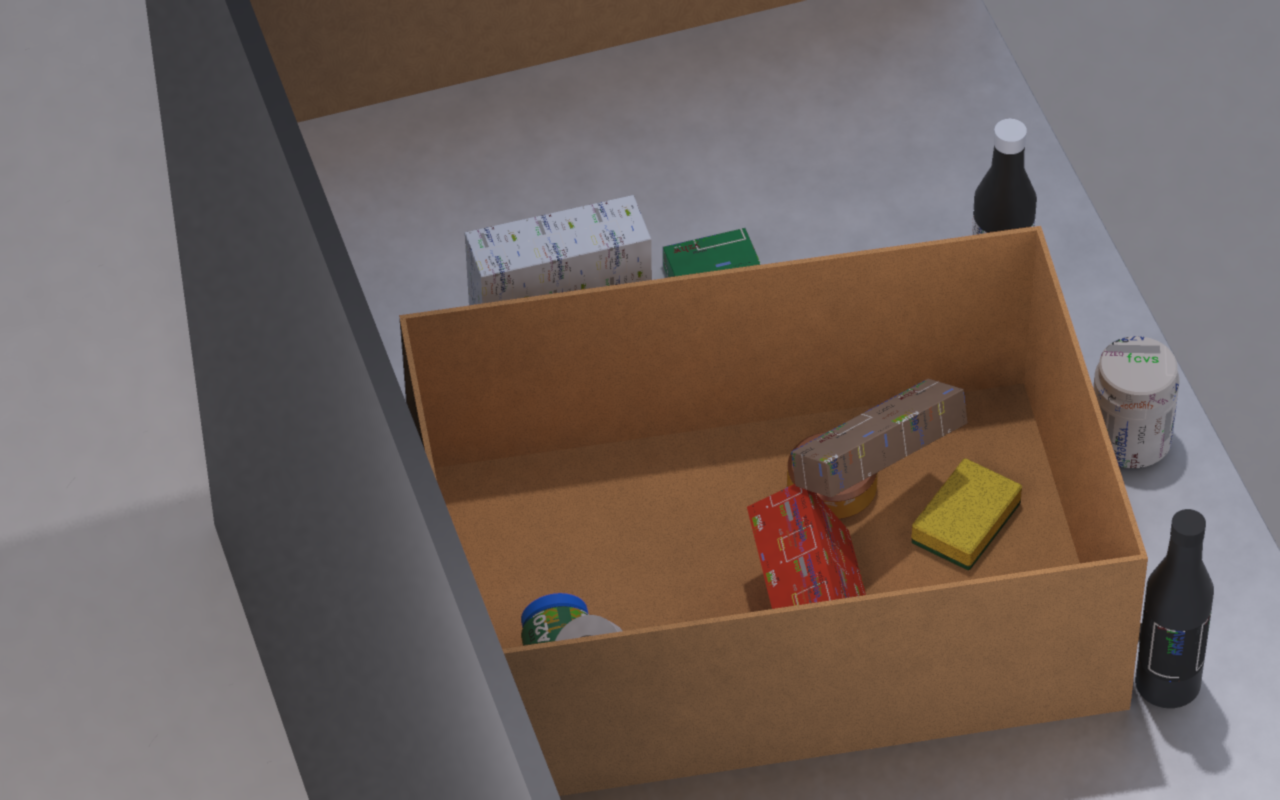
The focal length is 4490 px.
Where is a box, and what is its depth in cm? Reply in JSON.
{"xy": [879, 438], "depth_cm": 408.3}
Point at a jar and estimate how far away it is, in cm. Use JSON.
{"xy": [1138, 398], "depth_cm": 416.8}
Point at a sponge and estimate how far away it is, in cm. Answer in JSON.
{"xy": [966, 514], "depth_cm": 417.4}
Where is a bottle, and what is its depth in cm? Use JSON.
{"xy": [1176, 618], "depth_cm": 396.3}
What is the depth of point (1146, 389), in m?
4.17
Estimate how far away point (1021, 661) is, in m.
3.98
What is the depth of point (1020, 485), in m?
4.20
